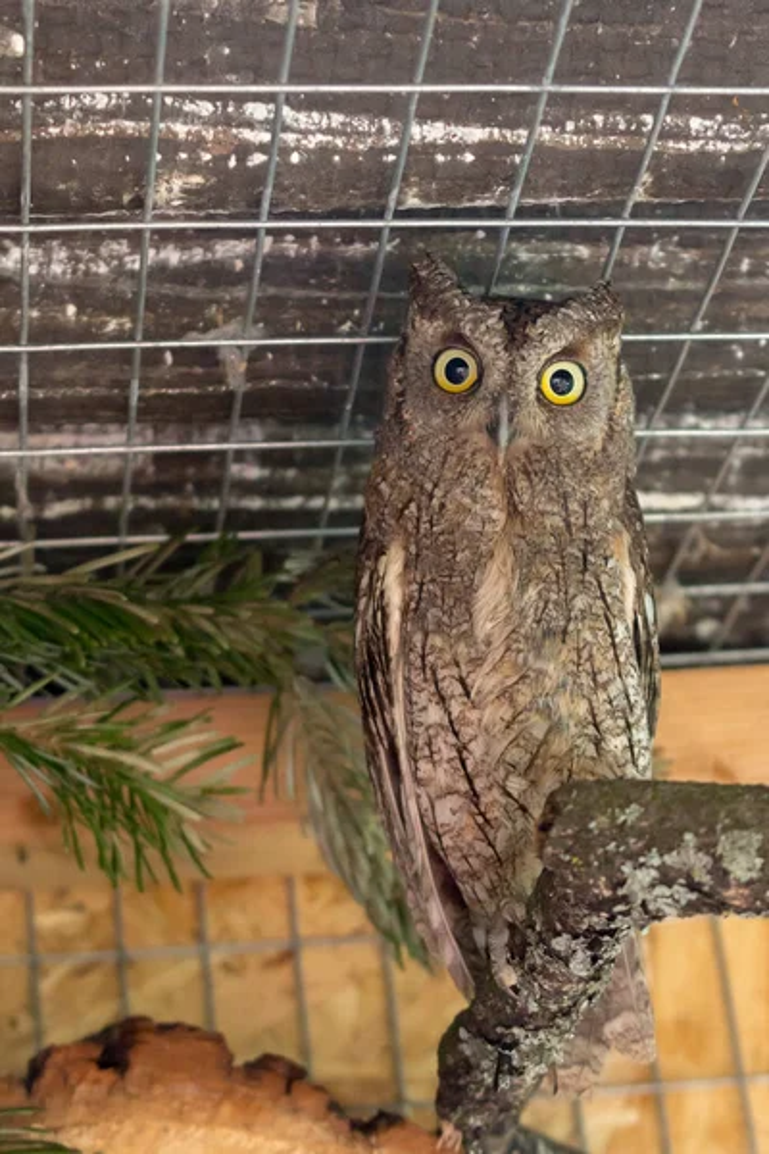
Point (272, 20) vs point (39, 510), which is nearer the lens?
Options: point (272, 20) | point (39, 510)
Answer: point (272, 20)
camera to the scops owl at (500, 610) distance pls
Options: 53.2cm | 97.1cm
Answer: 53.2cm
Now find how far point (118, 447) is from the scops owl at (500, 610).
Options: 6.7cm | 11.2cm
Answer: 11.2cm
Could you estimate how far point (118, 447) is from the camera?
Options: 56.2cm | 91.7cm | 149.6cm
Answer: 56.2cm
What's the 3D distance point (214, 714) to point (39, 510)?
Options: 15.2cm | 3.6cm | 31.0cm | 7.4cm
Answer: 7.4cm
